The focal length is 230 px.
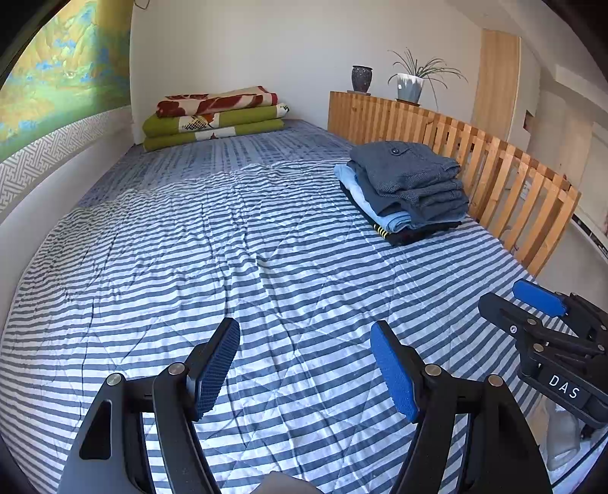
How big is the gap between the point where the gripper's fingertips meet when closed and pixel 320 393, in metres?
0.195

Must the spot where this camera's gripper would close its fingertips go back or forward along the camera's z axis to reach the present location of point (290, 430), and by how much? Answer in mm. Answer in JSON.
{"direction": "forward", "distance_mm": 98}

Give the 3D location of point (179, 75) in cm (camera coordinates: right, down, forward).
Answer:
(-94.7, -138.4, 116.6)

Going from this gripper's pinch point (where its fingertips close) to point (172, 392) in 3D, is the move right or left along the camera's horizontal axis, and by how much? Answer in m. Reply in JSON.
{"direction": "left", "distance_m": 0.049}

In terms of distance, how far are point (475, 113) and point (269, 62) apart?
9.353ft

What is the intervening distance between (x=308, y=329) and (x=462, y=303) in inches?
11.99

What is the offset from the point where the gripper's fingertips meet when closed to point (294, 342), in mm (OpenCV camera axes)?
(-15, 85, 193)

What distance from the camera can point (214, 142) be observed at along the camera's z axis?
1157mm

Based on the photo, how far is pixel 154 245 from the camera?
46.5cm

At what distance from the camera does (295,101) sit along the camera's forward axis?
1623 mm

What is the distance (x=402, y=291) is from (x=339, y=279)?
4.69 inches

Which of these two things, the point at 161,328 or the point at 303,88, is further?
the point at 303,88

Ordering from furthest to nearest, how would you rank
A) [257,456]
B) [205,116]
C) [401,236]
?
[205,116] > [401,236] > [257,456]

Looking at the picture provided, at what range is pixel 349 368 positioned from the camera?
294 mm

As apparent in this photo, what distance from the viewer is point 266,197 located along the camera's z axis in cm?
63.0

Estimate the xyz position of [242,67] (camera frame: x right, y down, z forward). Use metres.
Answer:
(-0.475, -1.462, 1.306)

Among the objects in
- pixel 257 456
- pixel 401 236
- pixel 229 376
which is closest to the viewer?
pixel 257 456

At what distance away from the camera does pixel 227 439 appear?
21.1 centimetres

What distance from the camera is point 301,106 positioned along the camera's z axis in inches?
65.57

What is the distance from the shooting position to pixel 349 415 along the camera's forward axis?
24.4 centimetres

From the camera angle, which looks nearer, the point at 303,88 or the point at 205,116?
the point at 205,116

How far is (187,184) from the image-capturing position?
706mm

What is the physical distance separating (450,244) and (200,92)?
1893 millimetres

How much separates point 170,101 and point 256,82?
2.414ft

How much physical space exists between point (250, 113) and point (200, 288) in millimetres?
1272

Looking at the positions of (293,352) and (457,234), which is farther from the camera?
(457,234)

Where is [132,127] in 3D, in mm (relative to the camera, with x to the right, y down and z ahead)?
(-1387, -1061, 1279)
